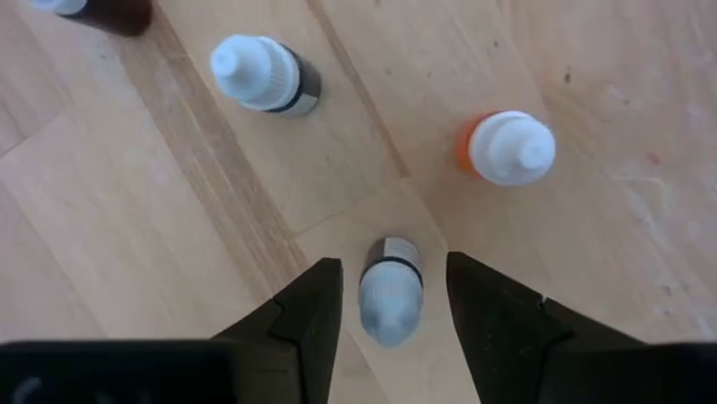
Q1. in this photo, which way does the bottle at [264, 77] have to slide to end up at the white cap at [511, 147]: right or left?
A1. right

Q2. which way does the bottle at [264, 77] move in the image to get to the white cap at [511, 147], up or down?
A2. down

